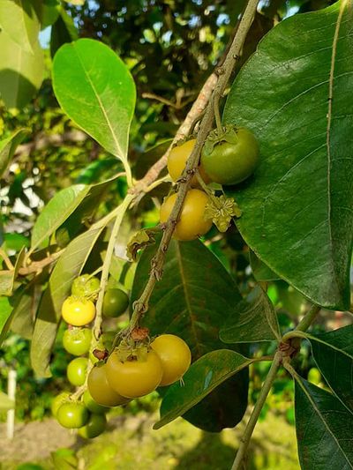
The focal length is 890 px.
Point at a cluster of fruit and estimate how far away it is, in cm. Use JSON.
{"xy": [81, 346], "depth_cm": 41.2}
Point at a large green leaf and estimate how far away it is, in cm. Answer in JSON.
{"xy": [195, 318], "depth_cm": 43.2}
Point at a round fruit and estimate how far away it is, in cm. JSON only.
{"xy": [232, 159], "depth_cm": 29.5}
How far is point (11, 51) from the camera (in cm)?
53.9
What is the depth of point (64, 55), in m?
0.439
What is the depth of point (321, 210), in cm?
29.5
